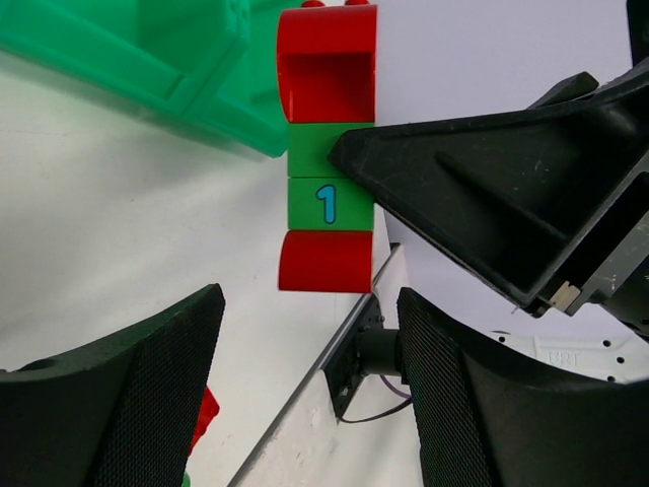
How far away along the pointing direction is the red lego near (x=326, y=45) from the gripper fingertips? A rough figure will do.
Something like 4 centimeters.

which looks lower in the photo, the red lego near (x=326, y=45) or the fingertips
In the photo, the fingertips appear lower than the red lego near (x=326, y=45).

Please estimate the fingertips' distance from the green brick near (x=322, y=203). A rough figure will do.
It's 4 centimeters.

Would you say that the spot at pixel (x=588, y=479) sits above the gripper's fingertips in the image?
No.

